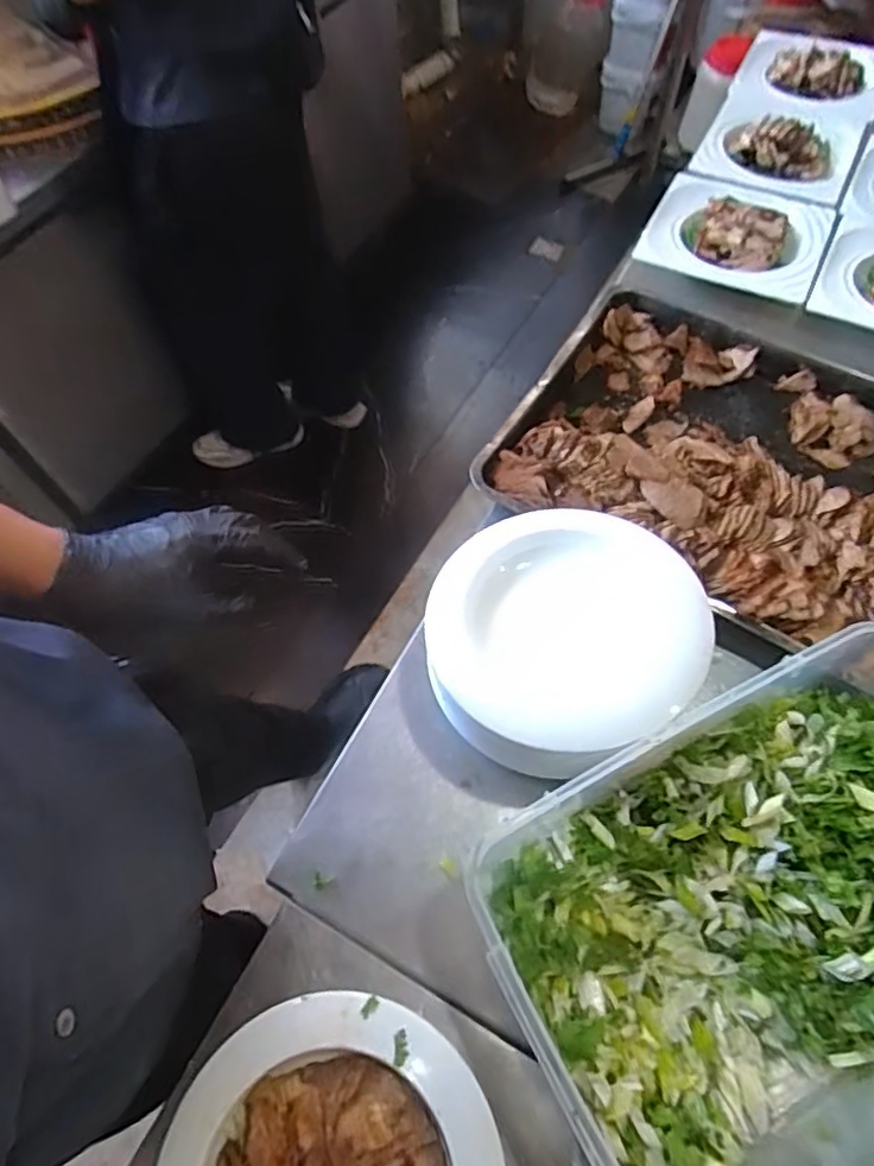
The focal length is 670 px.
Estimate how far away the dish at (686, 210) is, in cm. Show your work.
Endpoints: (652, 213), (821, 260)
Physical span ≈ 24.6 cm
Apparent span = sqrt((821 - 652)^2 + (260 - 213)^2) = 175 px
Distance from the camera = focal length * physical span / apparent span = 670 * 24.6 / 175 = 94.2 cm
